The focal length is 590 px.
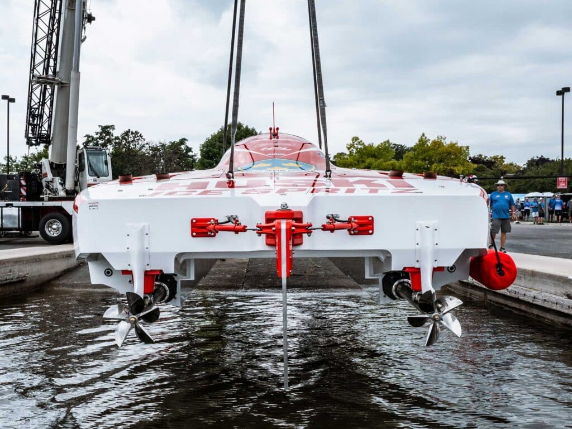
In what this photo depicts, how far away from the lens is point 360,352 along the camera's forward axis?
17.7ft

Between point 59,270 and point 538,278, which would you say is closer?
point 538,278

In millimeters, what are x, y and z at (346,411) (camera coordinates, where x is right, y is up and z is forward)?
(388, -1276, 3830)

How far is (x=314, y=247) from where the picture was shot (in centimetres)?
418

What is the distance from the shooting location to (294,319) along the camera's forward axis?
6.99 meters

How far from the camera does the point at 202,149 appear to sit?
64.3m

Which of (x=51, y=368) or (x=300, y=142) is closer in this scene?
(x=51, y=368)

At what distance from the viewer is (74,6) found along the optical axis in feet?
60.1

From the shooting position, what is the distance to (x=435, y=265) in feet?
14.1

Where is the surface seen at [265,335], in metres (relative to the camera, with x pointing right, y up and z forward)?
(-0.21, -1.26, 6.16)

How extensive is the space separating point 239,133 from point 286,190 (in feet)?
170

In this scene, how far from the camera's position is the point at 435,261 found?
14.0 feet

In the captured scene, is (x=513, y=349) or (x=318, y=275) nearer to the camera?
(x=513, y=349)

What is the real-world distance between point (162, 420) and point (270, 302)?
4457mm

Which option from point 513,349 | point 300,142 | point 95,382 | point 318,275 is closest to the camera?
point 95,382

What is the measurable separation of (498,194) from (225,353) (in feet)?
29.2

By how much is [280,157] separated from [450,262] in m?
2.64

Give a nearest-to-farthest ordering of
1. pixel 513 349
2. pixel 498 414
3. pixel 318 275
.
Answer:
pixel 498 414 < pixel 513 349 < pixel 318 275

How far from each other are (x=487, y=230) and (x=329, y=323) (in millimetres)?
2801

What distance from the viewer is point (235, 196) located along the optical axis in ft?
13.9

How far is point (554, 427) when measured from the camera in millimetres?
3578

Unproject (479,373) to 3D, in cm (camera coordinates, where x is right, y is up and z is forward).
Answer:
(154, -126, 471)

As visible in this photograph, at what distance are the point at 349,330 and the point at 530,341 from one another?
1819 mm
